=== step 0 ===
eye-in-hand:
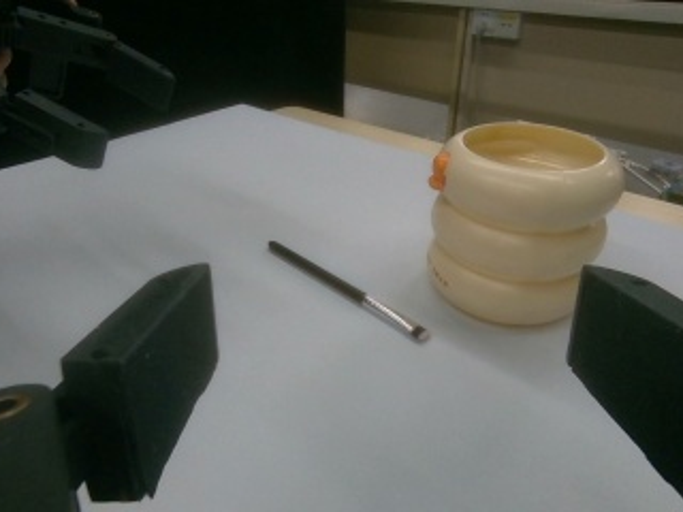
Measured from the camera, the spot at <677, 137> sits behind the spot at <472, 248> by 1.1m.
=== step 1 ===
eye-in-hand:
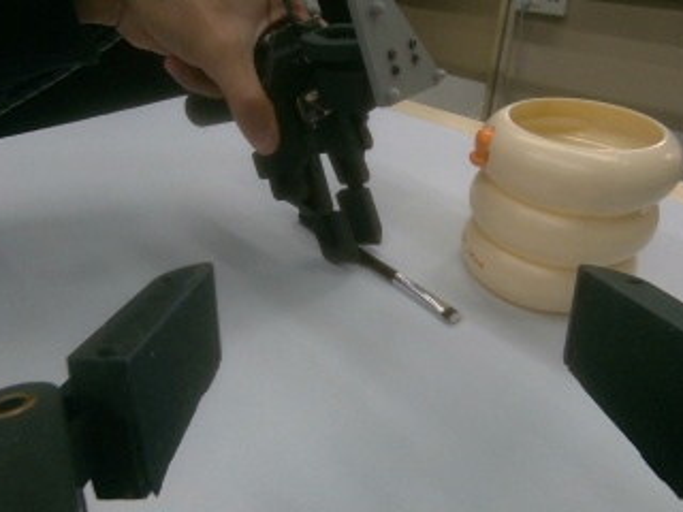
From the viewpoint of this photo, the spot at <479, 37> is 1.6m away.
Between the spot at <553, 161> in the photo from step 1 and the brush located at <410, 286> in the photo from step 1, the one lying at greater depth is the brush located at <410, 286> in the photo from step 1.
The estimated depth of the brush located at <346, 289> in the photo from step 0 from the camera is 0.3m.
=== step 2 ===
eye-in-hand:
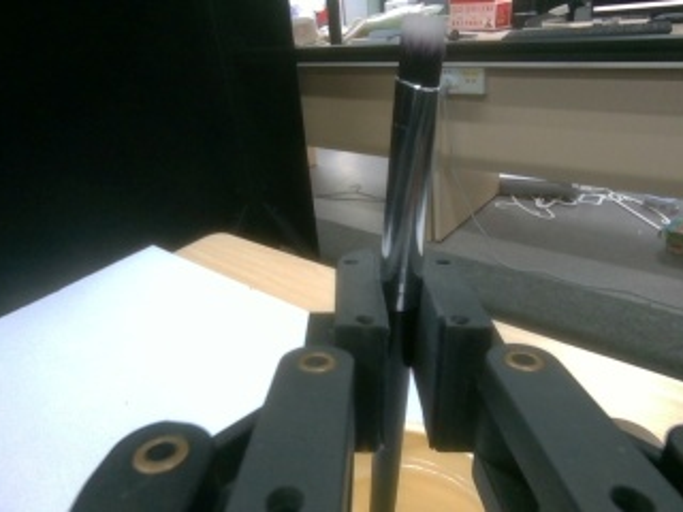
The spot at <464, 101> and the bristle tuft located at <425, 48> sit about 1.5m from each other.
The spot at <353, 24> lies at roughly 1.8m from the camera.
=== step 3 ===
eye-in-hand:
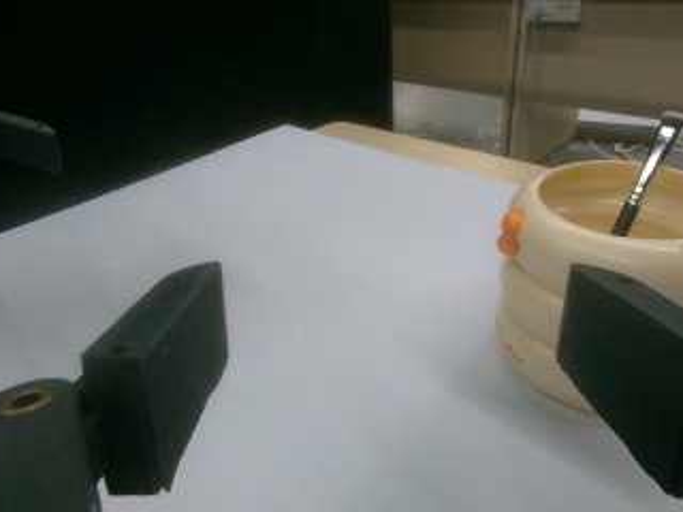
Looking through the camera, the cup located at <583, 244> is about 0.2m away.
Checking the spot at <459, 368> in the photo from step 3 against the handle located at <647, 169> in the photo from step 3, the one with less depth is the handle located at <647, 169> in the photo from step 3.
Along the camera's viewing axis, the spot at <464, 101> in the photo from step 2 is 1.5m out.
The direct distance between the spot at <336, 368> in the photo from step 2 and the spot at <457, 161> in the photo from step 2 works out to 1.6m.
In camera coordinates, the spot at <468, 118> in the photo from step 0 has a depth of 1.8m.
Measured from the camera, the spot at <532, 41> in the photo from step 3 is 1.5m away.
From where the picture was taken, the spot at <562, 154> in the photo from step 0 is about 0.3m away.
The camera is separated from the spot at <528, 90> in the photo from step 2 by 1.4m.
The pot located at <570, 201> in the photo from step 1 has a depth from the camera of 0.2m.
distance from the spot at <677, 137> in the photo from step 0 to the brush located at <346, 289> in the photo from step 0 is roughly 1.5m
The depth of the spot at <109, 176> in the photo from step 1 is 0.4m.
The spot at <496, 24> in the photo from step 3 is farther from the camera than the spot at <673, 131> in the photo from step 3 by 1.3m.
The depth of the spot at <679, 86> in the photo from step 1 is 1.3m.
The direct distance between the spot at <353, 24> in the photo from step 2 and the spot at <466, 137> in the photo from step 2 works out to 0.7m.
